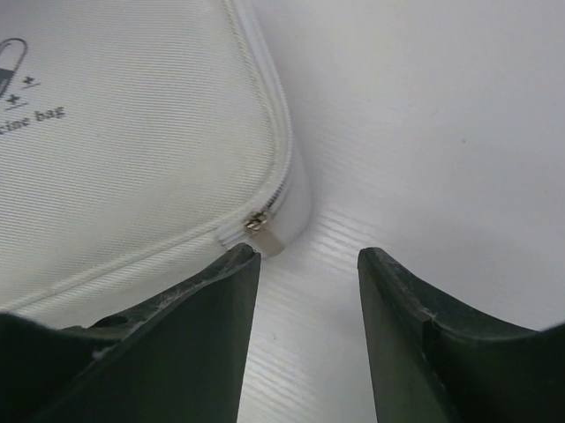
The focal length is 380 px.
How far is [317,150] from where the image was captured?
269 millimetres

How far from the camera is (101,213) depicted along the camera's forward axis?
17.8cm

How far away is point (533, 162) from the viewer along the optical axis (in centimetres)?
24.1

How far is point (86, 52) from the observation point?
20.0 centimetres

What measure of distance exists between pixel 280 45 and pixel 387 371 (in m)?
0.258

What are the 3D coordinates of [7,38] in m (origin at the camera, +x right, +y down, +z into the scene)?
(-0.145, -0.092, 0.211)

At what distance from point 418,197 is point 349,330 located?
0.324ft

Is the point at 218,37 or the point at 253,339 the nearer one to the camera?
the point at 218,37

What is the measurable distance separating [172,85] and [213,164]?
4.7cm

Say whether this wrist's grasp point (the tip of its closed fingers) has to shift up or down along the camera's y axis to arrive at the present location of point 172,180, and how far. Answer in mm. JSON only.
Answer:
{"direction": "up", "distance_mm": 32}

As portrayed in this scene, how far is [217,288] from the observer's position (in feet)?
0.331

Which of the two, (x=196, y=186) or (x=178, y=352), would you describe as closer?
(x=178, y=352)

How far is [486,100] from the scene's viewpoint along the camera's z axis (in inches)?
10.03

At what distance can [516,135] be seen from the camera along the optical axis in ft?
0.810

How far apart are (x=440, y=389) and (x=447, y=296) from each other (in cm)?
3.5

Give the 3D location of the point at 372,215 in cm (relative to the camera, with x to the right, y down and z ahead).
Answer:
(6.1, 0.3, 25.3)

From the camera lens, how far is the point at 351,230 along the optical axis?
0.254m

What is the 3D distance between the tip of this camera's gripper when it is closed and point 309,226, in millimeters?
111

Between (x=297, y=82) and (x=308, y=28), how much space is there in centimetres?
4.6

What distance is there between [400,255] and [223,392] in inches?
6.68

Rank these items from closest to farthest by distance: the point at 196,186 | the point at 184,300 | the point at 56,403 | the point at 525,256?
1. the point at 56,403
2. the point at 184,300
3. the point at 196,186
4. the point at 525,256

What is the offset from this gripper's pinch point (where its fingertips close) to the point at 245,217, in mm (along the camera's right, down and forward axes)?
(-25, -15, 15)

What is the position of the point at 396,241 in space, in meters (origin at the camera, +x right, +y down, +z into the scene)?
(0.076, 0.020, 0.247)

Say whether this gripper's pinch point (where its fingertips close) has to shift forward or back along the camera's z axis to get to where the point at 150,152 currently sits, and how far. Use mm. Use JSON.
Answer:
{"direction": "forward", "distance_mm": 30}

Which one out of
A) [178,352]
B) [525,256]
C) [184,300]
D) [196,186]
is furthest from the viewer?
[525,256]

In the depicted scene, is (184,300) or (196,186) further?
(196,186)

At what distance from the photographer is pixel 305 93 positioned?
0.279 metres
